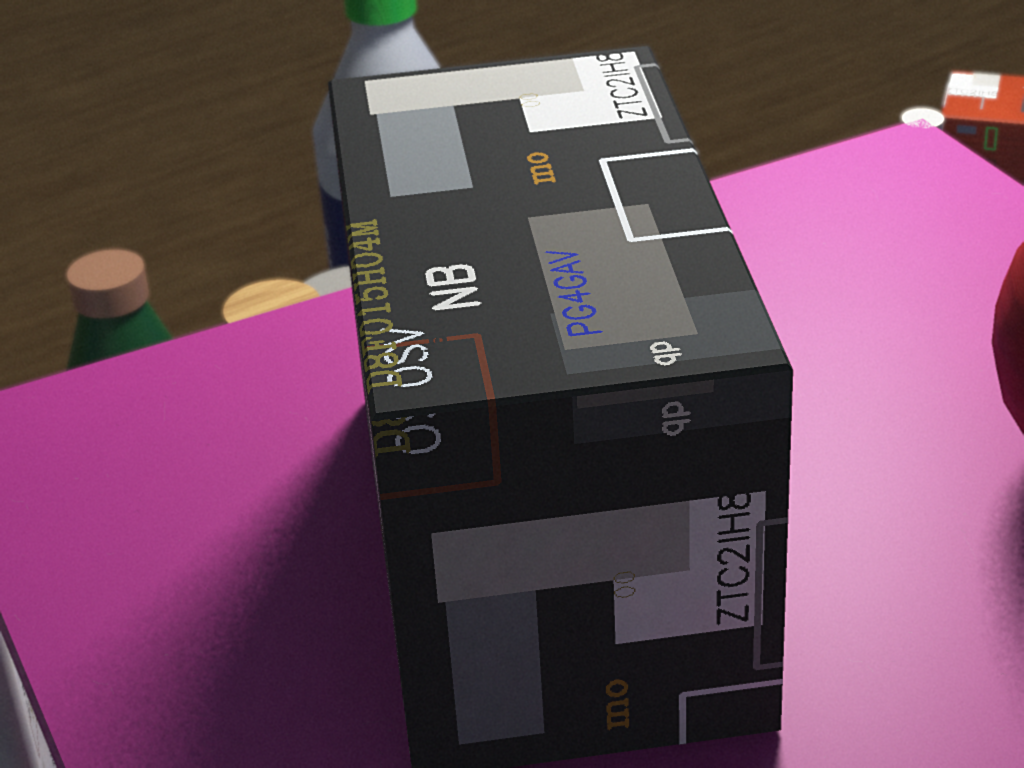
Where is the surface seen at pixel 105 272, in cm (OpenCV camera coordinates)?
(-15.9, -4.4, 78.0)

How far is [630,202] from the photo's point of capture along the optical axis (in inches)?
13.39

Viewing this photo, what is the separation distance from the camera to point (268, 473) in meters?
0.410

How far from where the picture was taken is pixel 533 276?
323mm

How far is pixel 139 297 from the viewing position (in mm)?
780

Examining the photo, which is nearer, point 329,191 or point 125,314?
point 125,314

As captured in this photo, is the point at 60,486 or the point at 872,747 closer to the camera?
the point at 872,747

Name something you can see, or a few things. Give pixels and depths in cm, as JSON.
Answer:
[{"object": "box", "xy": [563, 412], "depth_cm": 29.7}]

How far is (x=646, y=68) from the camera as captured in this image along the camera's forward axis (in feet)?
1.251

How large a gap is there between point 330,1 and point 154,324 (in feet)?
7.672

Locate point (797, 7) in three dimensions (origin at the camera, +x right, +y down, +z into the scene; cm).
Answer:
(42.2, -55.6, 295.3)

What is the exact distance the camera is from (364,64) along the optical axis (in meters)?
0.836

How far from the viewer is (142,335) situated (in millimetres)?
787

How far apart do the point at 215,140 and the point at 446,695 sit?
2442 mm

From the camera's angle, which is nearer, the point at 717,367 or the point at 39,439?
the point at 717,367

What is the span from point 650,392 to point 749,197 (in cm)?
20.3

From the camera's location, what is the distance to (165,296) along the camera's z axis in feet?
7.835

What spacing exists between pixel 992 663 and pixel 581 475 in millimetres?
96
